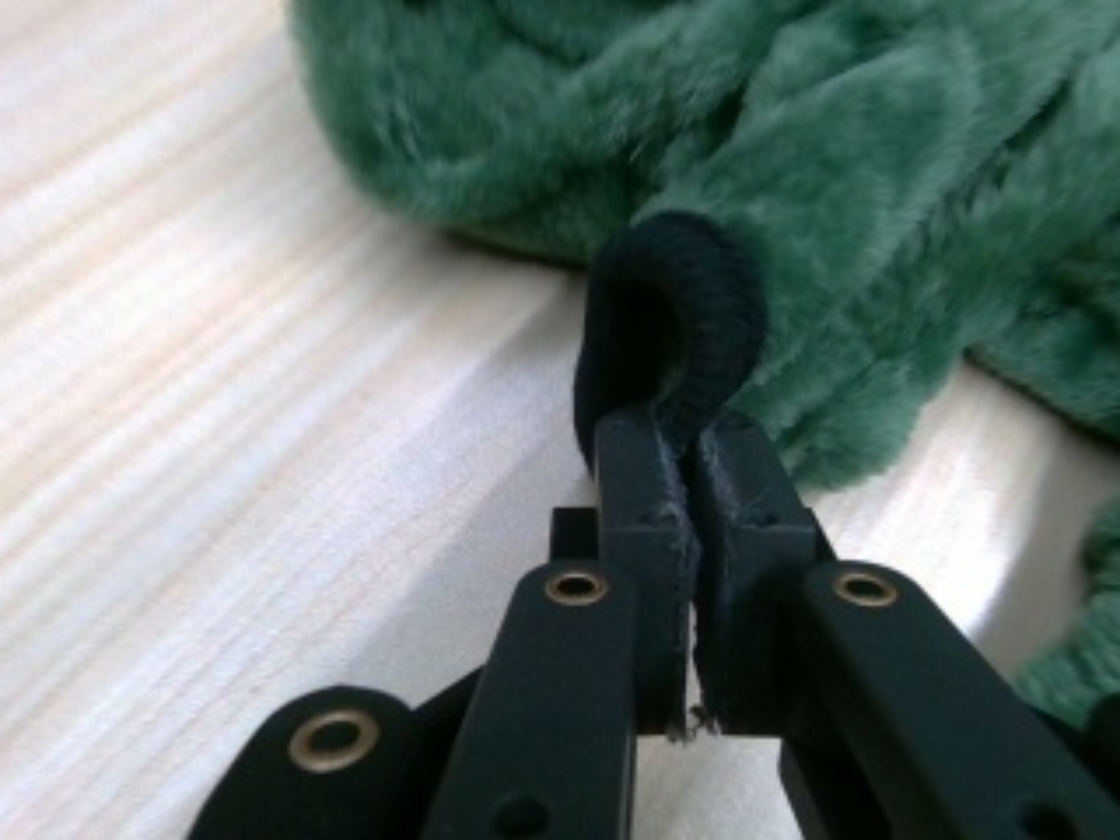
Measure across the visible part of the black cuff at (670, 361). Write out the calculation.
Physical size ≈ 2.8 cm
Opposite edges: (670, 211), (670, 449)
Size in the image = 449 - 211 = 238 px
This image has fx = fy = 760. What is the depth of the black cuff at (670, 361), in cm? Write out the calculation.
Distance from the camera = focal length · physical size / size in the image = 760 · 2.8 / 238 = 8.9 cm
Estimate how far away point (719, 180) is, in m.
0.105
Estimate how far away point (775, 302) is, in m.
0.101
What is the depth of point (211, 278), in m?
0.137
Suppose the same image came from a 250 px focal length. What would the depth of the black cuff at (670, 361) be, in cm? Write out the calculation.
Distance from the camera = focal length · physical size / size in the image = 250 · 2.8 / 238 = 2.9 cm
